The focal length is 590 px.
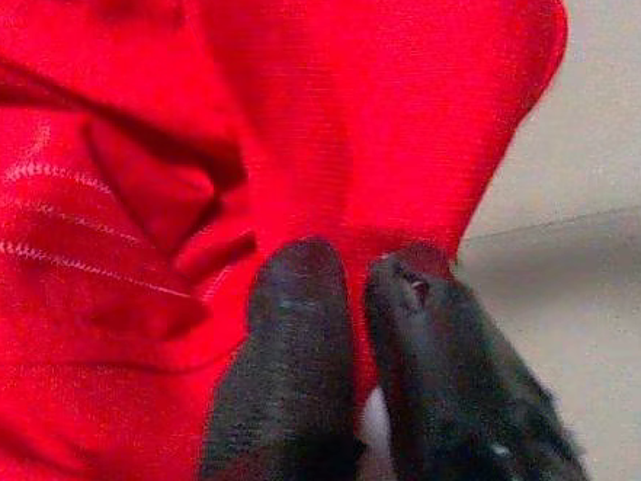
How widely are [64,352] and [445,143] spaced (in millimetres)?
80

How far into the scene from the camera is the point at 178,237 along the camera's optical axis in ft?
0.440

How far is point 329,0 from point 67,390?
8.9 centimetres

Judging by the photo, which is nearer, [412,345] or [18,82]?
[412,345]

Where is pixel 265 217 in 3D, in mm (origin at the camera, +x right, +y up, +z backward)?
(-11, 5, -114)

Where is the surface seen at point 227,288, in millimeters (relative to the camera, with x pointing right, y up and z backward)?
(-20, -10, -129)

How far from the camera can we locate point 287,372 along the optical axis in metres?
0.065

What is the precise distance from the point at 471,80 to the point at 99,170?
78 mm

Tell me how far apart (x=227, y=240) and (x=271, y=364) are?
68 millimetres

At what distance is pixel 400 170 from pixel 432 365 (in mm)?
52

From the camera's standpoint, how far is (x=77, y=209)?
0.387 feet

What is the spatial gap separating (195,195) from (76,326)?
3.9 centimetres

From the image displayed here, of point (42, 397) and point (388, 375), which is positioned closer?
point (388, 375)

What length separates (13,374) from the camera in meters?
0.105

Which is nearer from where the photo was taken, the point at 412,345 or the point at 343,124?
the point at 412,345

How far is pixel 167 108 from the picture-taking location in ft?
0.403

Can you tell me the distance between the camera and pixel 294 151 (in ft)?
0.377

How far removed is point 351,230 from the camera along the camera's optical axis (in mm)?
110

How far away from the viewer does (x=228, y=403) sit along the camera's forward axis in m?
0.064

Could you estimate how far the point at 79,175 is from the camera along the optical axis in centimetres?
11.9

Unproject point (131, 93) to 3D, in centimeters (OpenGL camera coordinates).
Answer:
(-4.0, 3.1, -12.2)
